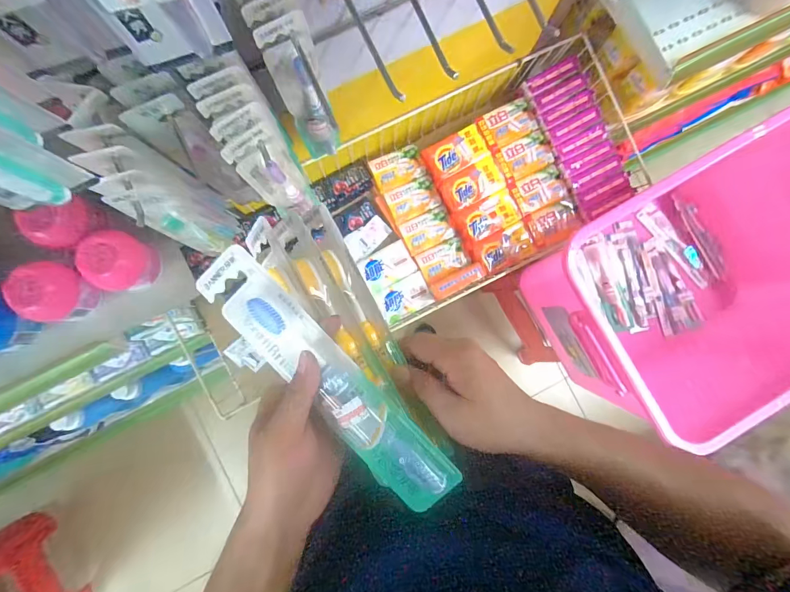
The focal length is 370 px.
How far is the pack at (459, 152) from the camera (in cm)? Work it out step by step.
Opposite edges: (426, 167), (483, 137)
Physical span across the line of sight ≈ 12.1 cm
Apparent span = √((483 - 426)² + (167 - 137)²) = 64 px
Distance = focal length × physical span / apparent span = 370 × 12.1 / 64 = 70.0 cm
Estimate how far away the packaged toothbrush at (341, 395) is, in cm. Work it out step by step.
Opposite edges: (211, 263), (441, 498)
Physical span across the line of sight ≈ 23.5 cm
Apparent span = √((441 - 211)² + (498 - 263)²) = 329 px
Distance = focal length × physical span / apparent span = 370 × 23.5 / 329 = 26.4 cm
